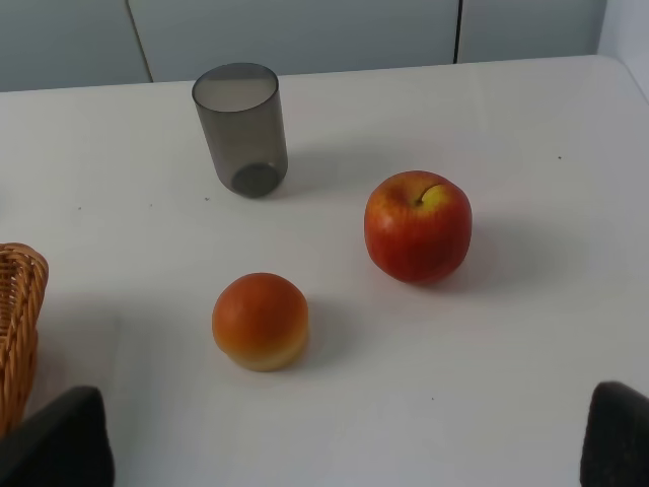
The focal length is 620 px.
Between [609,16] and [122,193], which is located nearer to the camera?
[122,193]

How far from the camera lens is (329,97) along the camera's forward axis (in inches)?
26.26

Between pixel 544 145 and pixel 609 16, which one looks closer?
pixel 544 145

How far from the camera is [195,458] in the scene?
1.325ft

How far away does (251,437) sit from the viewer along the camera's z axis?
411mm

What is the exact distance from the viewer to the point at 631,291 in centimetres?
47.5

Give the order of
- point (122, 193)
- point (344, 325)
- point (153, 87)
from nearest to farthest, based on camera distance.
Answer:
point (344, 325) < point (122, 193) < point (153, 87)

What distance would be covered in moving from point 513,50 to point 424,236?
1.553ft

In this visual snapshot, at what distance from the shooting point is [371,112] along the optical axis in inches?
25.39

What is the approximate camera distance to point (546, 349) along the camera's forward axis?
0.445 metres

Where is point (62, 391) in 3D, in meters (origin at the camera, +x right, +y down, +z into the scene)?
(-0.186, 0.103, 0.439)

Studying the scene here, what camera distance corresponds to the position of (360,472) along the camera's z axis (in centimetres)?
39.2

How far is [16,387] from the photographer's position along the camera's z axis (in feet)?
1.276

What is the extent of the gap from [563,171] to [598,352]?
7.57 inches

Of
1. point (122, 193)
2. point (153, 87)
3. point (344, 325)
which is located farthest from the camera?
point (153, 87)

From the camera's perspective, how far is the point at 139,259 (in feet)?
1.711

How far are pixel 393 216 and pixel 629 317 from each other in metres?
0.191

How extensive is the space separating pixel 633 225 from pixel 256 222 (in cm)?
31.9

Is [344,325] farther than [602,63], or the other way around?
[602,63]

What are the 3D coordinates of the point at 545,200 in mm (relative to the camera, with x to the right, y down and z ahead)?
(191, -39, 545)

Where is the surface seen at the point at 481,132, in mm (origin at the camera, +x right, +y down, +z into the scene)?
(152, -111, 613)

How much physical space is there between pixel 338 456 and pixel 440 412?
75 millimetres

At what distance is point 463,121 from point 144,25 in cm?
44.4
